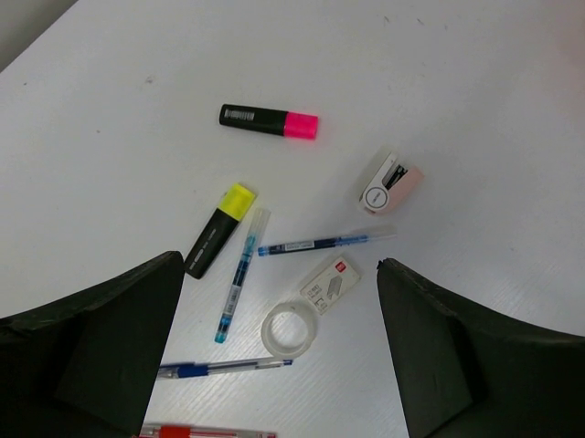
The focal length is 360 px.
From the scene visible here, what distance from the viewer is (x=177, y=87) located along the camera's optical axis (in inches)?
15.91

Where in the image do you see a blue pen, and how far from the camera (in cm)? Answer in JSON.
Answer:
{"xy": [315, 244], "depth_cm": 36.2}

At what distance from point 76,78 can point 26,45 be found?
0.10 m

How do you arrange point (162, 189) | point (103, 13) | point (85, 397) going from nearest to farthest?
point (85, 397) → point (162, 189) → point (103, 13)

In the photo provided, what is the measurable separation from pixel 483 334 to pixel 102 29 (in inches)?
19.87

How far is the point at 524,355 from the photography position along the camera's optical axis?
5.5 centimetres

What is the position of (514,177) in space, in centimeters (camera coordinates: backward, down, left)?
(-36.7, -4.6, -22.9)

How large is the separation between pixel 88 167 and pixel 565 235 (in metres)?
0.51

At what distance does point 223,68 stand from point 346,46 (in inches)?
5.55

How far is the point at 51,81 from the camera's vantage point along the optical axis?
41.4 centimetres

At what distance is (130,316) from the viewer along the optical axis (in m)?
0.10

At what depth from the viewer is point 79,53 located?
0.42 metres

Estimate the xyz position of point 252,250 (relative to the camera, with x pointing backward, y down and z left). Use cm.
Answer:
(-37.0, 2.9, 4.1)

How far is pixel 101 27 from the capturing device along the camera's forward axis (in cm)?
42.1

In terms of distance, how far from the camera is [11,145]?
1.330 ft

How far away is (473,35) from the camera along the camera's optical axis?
392mm

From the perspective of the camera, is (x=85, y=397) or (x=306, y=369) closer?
(x=85, y=397)

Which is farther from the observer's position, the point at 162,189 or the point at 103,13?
the point at 103,13
